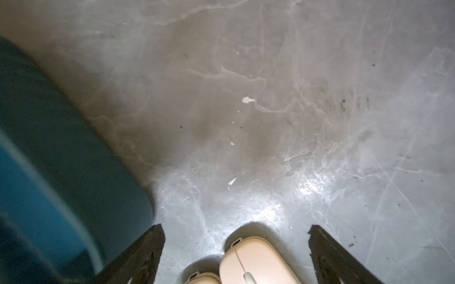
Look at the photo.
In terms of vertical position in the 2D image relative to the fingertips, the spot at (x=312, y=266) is further down.
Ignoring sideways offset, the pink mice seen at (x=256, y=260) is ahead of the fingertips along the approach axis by 2.3 cm.
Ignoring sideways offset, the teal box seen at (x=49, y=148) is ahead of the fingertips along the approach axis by 1.8 cm.
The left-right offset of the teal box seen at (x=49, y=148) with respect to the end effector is 10.6 cm left.
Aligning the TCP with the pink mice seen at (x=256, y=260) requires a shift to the right.
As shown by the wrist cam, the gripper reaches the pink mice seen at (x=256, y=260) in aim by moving down.
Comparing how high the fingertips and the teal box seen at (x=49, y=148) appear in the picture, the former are lower.
